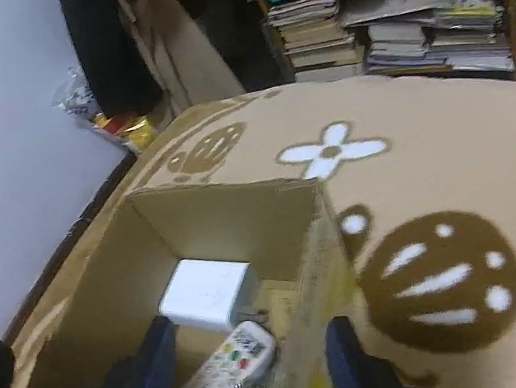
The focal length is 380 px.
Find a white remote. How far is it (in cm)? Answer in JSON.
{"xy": [225, 386], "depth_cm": 22.8}
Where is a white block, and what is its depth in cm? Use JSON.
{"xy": [204, 289], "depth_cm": 28.1}
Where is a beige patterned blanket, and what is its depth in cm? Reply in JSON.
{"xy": [499, 162], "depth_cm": 28.0}
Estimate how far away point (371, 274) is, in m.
0.270
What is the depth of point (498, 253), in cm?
23.5
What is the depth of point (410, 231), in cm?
27.7
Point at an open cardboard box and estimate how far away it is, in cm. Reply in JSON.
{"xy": [140, 268], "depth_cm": 27.0}
